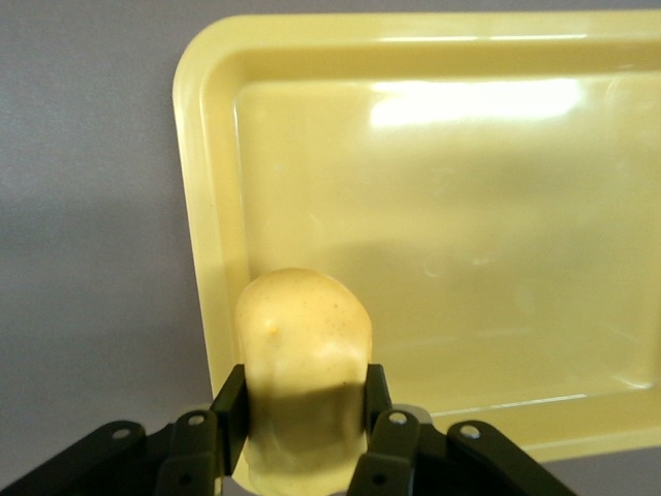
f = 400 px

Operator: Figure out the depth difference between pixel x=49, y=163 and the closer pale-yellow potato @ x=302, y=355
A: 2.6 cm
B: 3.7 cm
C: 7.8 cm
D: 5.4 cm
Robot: C
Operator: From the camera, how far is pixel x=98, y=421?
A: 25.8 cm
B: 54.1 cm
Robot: A
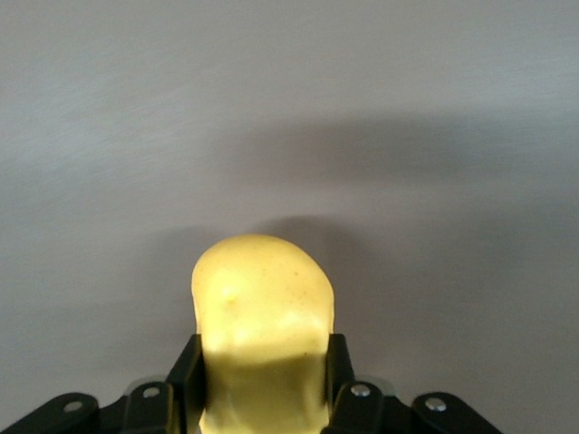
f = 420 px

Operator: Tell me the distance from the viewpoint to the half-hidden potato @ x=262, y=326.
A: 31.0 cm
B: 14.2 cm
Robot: B
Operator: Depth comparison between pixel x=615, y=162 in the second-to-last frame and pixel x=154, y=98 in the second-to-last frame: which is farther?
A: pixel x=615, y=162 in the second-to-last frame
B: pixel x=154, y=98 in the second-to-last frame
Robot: A
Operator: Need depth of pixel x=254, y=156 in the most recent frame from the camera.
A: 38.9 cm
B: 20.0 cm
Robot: B
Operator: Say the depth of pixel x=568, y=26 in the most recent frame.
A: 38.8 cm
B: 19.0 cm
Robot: B
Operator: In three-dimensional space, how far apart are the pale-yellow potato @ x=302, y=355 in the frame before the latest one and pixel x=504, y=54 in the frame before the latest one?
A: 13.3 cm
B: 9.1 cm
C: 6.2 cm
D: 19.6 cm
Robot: D
